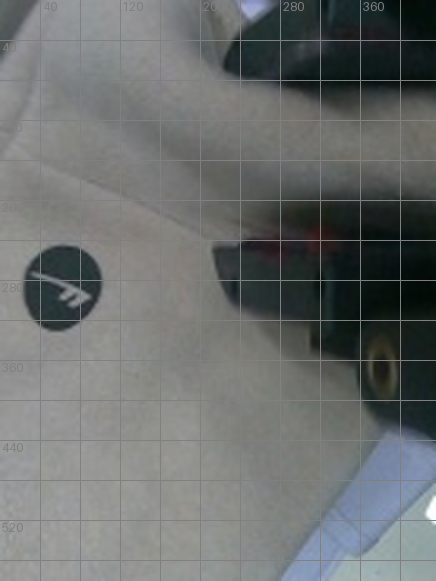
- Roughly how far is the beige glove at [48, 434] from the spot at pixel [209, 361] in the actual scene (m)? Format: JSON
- {"result_m": 0.036}
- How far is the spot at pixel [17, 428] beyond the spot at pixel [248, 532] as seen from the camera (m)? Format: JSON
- {"result_m": 0.020}
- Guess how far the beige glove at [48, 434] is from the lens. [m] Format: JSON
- {"result_m": 0.127}
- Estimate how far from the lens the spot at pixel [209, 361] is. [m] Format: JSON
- {"result_m": 0.112}
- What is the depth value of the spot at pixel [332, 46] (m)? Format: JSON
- {"result_m": 0.074}
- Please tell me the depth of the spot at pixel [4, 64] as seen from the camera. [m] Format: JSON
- {"result_m": 0.117}
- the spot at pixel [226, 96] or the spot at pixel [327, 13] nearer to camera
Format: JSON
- {"result": "spot at pixel [327, 13]"}
